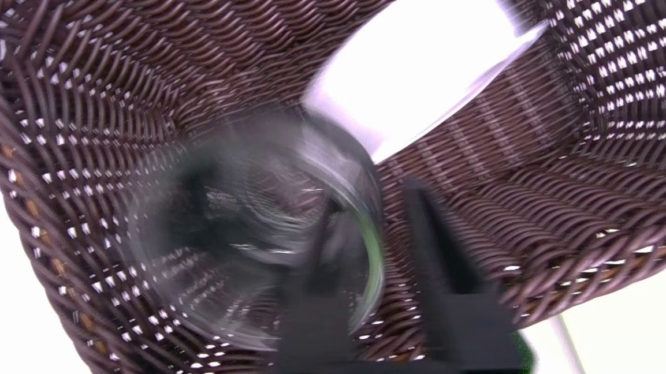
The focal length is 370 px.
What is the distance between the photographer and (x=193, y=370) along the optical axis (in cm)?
15.7

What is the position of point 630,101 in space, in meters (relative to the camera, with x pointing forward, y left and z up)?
(0.192, -0.159, 0.046)

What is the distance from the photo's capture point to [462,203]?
221 mm

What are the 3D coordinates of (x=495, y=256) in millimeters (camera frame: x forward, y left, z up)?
(161, -72, -31)

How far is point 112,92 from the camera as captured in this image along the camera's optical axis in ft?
0.65

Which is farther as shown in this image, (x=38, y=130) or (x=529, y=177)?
(x=529, y=177)

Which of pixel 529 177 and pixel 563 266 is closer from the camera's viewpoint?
pixel 563 266

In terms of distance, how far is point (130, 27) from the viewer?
0.605 feet

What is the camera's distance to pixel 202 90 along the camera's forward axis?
9.58 inches

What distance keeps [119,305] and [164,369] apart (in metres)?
0.03

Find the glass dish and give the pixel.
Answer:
[248, 228]

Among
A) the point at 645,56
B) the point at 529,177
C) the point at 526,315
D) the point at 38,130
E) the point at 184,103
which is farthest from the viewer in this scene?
the point at 184,103

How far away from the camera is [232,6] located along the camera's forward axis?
0.638ft

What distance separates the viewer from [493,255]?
0.532 ft

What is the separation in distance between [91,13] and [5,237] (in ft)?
0.58

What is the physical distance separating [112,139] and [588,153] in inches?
10.18

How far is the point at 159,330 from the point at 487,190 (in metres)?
0.19

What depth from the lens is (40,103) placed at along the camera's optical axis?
160 millimetres
